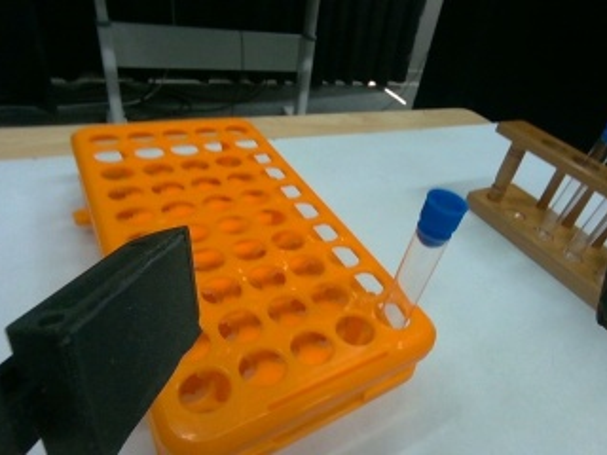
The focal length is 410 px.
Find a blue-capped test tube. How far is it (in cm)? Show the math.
Location: (442, 211)
Opposite edges: (406, 251), (435, 266)
Apparent size = sqrt((435 - 406)**2 + (266 - 251)**2) = 33 px
Real size ~ 1.3 cm
Distance from the camera = focal length * real size / apparent size = 410 * 1.3 / 33 = 16.2 cm
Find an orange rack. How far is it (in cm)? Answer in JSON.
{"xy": [294, 355], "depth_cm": 17.3}
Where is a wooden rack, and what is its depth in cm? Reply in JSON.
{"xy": [505, 205], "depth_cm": 37.9}
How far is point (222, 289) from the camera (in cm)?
19.3
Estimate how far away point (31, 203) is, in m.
0.278
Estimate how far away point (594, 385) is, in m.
0.251
